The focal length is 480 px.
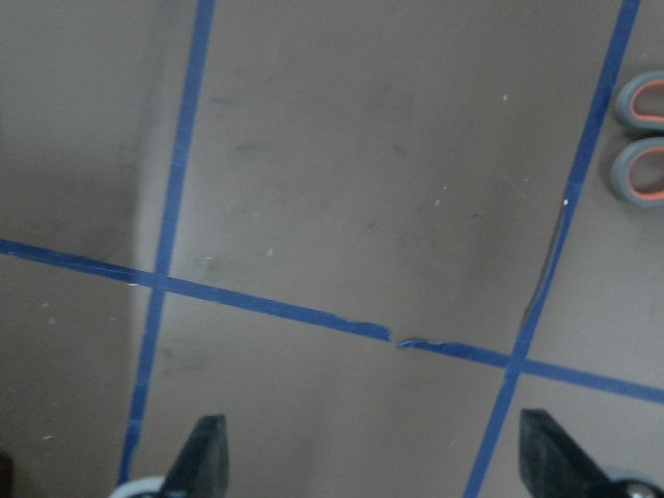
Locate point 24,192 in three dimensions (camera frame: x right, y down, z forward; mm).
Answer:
(-196, -37, 304)

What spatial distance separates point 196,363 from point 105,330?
0.064 metres

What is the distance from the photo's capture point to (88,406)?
1.091 feet

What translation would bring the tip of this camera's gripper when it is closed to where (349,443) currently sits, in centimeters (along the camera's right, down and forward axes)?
(-0.1, 7.4, 17.0)

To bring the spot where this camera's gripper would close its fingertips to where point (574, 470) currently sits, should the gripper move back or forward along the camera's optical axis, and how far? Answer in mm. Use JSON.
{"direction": "back", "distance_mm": 49}

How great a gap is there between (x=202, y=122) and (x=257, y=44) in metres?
0.057

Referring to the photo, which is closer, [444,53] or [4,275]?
[444,53]

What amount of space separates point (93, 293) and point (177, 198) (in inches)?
3.40

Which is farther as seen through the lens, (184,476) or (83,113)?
(83,113)

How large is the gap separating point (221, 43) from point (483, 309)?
229 mm

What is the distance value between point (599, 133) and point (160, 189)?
0.877ft

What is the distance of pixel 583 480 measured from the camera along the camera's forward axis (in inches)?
4.32

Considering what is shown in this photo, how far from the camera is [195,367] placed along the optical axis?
324mm

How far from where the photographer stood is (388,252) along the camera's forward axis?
0.994 feet

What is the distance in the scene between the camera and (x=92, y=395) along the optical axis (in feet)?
1.085

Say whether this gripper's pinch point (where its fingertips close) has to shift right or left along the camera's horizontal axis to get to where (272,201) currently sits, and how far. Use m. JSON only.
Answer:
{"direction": "left", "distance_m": 0.050}

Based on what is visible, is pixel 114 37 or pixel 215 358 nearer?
pixel 114 37

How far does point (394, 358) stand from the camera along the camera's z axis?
31.7cm

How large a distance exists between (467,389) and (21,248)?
1.004ft

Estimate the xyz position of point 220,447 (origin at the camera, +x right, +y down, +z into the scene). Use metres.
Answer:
(-0.032, 0.056, 0.137)

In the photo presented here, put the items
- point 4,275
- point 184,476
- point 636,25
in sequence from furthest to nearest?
point 4,275
point 636,25
point 184,476

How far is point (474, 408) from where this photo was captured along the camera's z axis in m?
0.322

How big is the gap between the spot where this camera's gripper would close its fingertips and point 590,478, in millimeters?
69

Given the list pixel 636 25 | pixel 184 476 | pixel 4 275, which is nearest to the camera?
pixel 184 476

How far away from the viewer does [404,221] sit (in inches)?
11.76

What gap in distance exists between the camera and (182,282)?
312 mm

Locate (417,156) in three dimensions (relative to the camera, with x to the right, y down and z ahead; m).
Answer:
(0.051, -0.057, 0.290)
